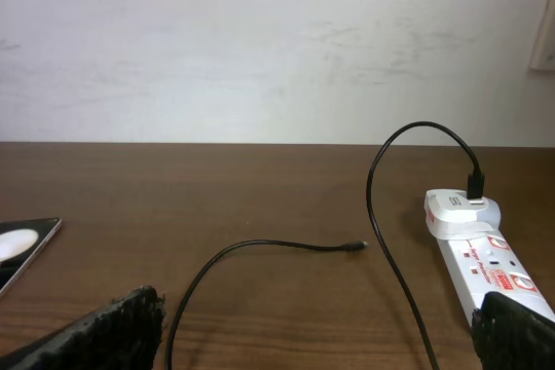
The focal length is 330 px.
(1) How far are you from the white adapter at (463, 220)? Measure from the fingertips. (in cm)
Solution: 27.6 cm
